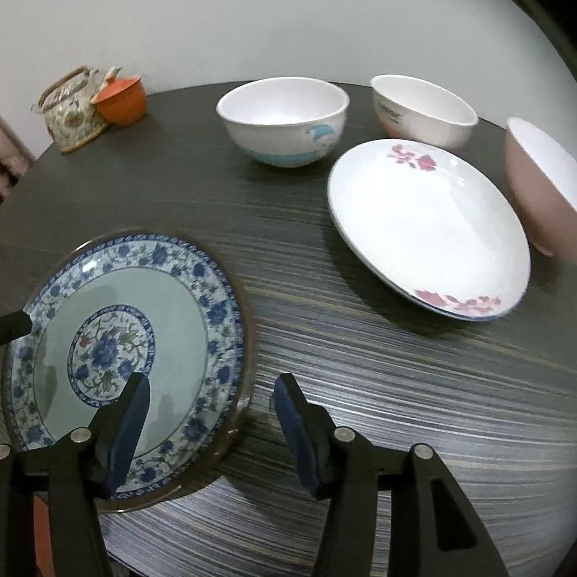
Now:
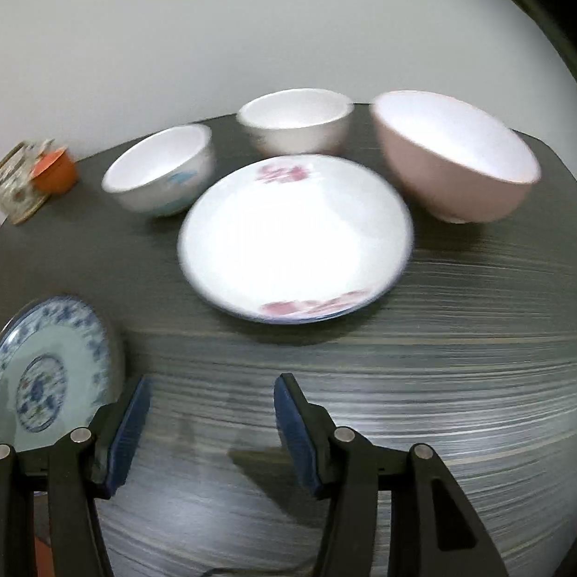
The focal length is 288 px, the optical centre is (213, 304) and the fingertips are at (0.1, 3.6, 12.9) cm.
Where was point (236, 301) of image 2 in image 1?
[392, 278]
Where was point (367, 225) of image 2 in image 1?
[490, 236]
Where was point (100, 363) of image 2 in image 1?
[219, 329]
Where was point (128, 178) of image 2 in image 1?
[250, 113]
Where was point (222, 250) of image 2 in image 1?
[362, 221]
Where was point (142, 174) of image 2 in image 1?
[269, 114]
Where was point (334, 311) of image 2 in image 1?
[480, 314]
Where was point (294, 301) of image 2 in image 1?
[438, 293]
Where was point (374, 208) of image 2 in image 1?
[496, 222]
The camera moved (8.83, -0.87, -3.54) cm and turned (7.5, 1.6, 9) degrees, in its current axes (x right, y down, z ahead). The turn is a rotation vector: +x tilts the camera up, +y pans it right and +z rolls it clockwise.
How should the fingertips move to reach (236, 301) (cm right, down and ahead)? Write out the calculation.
Match in image 1: (392, 278)
Lens distortion: too large to triangulate
Depth by eye ≈ 18.3 cm
Right of the camera = (x − centre x) × depth / focal length = (236 − 213) × 18.3 / 288 = 1.5 cm
Down from the camera = (y − centre y) × depth / focal length = (301 − 304) × 18.3 / 288 = -0.2 cm
From the fingertips = (right, down, depth) − fingertips = (1.5, -0.2, 18.3) − (0.1, 3.6, 12.9) = (1.4, -3.8, 5.4) cm
Between the fingers? no
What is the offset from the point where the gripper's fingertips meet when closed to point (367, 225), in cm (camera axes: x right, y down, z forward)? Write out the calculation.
Match in image 1: (490, 236)
Lens distortion: too large to triangulate
Depth by eye ≈ 19.2 cm
Right of the camera ≈ 11.9 cm
Down from the camera ≈ -6.1 cm
From the fingertips = (right, down, depth) − fingertips = (11.9, -6.1, 19.2) − (0.1, 3.6, 12.9) = (11.8, -9.7, 6.3) cm
Between the fingers? no
